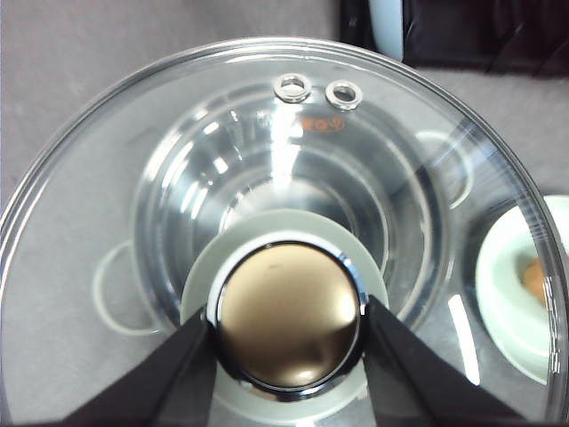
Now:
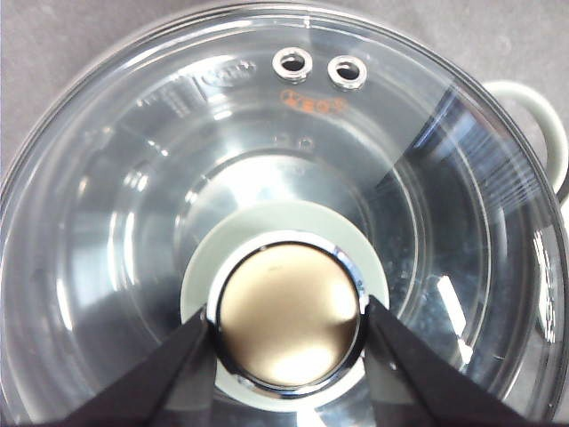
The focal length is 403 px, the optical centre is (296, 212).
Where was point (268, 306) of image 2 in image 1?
moved
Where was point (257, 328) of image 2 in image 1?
moved
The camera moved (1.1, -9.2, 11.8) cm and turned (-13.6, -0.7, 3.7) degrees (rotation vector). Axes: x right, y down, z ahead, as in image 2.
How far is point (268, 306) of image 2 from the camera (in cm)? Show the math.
In image 1: it moved, so can't triangulate
Estimated depth ≈ 11.2 cm
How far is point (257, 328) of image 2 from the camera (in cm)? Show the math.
In image 1: it moved, so can't triangulate
Estimated depth ≈ 10.9 cm
